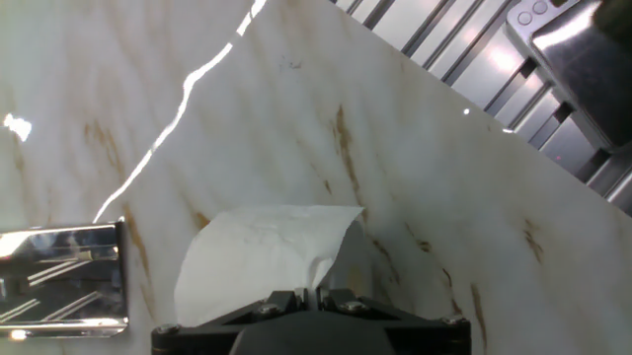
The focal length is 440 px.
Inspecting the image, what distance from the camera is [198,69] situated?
1.312ft

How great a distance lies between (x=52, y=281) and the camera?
1.388ft

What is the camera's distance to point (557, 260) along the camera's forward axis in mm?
319

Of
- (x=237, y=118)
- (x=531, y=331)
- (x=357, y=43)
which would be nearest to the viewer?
(x=531, y=331)

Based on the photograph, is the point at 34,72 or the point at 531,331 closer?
the point at 531,331

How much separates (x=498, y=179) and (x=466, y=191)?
2.4 cm

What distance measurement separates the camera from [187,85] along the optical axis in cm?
40.2

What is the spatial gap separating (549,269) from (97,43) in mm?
436

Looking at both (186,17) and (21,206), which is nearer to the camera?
(186,17)

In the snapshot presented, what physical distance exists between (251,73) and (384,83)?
11.6 cm

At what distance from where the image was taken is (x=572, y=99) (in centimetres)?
31.3

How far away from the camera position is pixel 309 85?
37.3cm

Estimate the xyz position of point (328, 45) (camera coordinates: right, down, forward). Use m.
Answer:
(0.008, -0.106, 0.371)

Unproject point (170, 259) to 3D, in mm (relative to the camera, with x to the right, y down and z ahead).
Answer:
(-133, 77, 399)

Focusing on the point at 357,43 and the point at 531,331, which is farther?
the point at 357,43

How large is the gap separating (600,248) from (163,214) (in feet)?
1.144

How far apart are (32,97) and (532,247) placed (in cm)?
47.4

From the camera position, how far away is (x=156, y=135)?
0.408 metres

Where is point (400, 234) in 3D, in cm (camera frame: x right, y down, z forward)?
(6.4, 4.8, 34.9)

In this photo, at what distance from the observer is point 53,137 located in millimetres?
437

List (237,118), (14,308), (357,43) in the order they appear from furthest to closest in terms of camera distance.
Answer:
(14,308) → (237,118) → (357,43)

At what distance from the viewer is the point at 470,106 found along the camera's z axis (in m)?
0.340

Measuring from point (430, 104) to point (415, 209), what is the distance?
0.272ft
